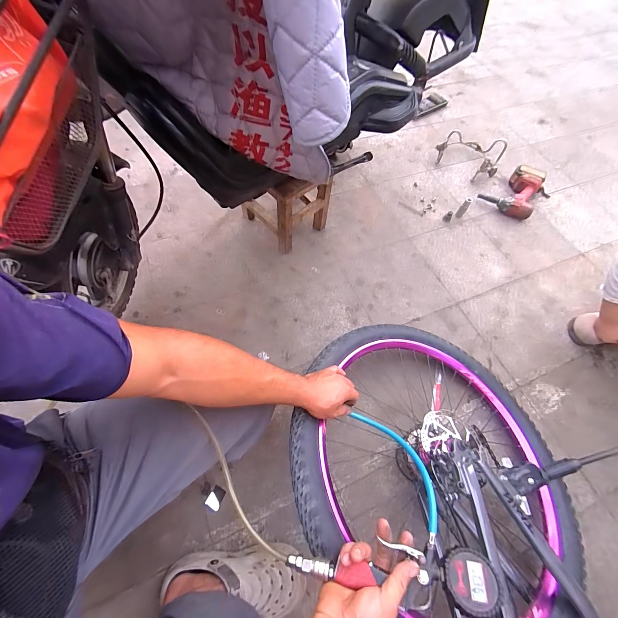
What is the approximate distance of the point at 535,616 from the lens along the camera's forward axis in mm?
494

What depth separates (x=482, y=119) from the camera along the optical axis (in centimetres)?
154.9

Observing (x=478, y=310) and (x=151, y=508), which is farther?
(x=478, y=310)

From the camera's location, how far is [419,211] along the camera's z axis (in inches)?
46.45

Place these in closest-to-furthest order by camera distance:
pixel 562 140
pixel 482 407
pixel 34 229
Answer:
pixel 34 229 → pixel 482 407 → pixel 562 140

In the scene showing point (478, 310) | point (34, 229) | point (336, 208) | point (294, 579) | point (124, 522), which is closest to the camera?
point (34, 229)

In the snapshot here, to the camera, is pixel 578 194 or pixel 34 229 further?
pixel 578 194

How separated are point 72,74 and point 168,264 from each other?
670mm

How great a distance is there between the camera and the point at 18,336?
23.1cm

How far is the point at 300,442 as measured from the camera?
1.749ft

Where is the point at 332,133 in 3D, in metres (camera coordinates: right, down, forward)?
(0.032, -0.238, 0.399)

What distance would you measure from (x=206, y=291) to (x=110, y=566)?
0.69 meters

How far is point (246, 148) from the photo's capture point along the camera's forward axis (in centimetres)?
59.4

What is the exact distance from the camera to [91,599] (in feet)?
1.96

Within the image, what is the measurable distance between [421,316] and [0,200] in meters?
0.94

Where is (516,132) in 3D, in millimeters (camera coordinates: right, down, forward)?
(1038, -884, 1464)

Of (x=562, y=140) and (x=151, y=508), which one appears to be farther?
(x=562, y=140)

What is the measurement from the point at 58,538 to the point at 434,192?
4.634ft

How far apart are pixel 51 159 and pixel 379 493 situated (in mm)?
861

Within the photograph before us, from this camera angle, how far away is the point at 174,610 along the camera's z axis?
0.49 metres

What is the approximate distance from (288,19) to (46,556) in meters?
0.61

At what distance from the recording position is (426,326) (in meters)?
0.93

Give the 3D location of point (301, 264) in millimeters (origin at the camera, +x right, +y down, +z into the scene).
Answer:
(-25, -155, 1014)
